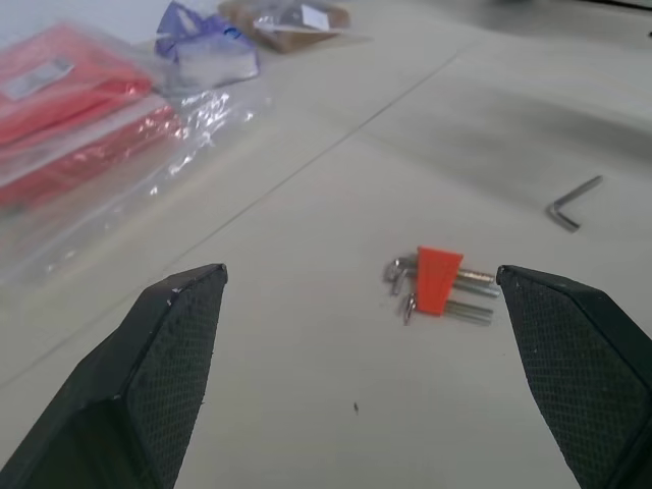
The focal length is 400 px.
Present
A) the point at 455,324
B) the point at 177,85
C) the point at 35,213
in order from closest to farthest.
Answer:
1. the point at 455,324
2. the point at 35,213
3. the point at 177,85

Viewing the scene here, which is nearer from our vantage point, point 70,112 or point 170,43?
point 70,112

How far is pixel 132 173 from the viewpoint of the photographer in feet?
1.081

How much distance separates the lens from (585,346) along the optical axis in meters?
0.069

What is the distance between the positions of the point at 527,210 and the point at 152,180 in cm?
29.2

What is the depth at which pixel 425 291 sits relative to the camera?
0.788ft

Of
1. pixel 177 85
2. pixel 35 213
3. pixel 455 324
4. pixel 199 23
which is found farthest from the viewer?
pixel 199 23

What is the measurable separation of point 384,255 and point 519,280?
17.0 cm

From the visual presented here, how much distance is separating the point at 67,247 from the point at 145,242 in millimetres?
55

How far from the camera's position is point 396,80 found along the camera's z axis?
44.3 cm

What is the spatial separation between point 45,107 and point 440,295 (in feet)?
1.076

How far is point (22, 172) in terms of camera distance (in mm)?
297

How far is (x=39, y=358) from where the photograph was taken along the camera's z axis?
0.741 ft

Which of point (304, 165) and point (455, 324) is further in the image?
point (304, 165)

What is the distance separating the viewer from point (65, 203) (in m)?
0.308

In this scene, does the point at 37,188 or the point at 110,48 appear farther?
the point at 110,48

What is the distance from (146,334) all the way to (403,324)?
182 mm

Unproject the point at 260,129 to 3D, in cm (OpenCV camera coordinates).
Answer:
(-6.1, -11.4, 38.2)

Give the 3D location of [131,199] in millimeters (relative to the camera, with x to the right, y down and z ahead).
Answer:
(-152, -39, 315)

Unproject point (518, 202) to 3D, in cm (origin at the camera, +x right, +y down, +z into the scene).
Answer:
(14.3, -3.5, 29.5)

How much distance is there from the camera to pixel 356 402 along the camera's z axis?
193 mm

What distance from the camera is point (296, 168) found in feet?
1.110

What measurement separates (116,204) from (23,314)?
0.333 ft
